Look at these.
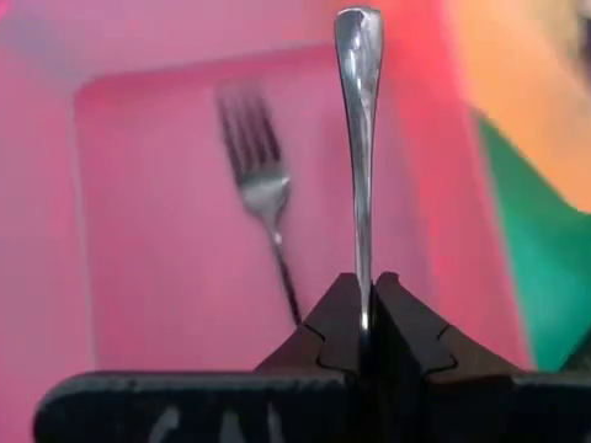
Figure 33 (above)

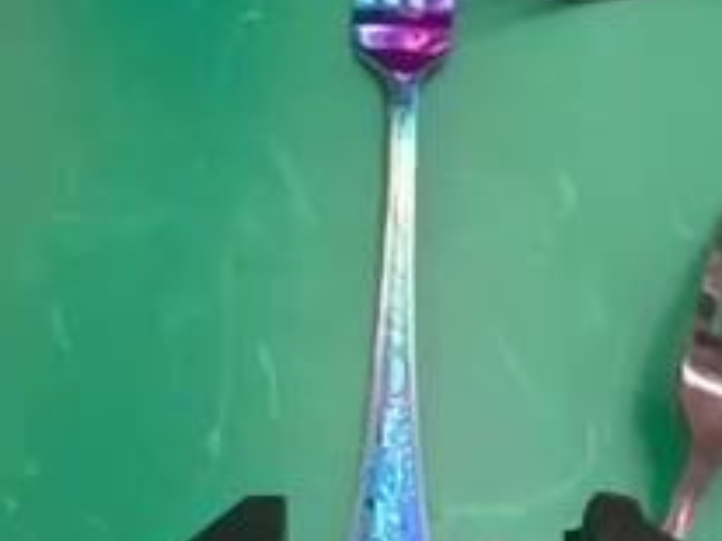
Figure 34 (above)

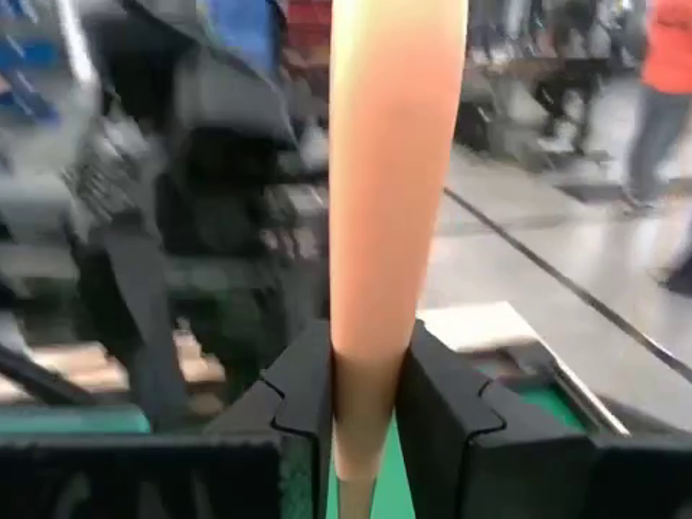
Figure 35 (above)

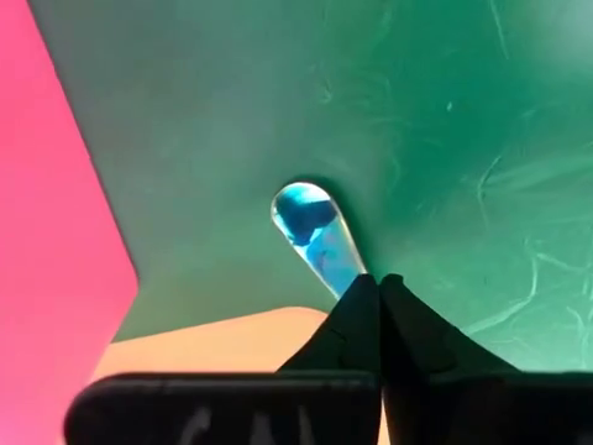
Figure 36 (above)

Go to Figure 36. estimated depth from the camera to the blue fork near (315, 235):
11.5 centimeters
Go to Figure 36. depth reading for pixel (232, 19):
8.8 centimeters
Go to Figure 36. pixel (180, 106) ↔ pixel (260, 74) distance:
2.5 centimeters
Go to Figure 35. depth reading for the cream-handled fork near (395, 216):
7.0 centimeters
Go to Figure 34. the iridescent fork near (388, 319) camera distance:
24.9 centimeters
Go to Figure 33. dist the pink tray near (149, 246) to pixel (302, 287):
8.8 centimeters
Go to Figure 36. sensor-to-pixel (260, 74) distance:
9.4 centimeters
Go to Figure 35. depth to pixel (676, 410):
171.7 centimeters
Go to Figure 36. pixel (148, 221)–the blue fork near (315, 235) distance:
5.7 centimeters
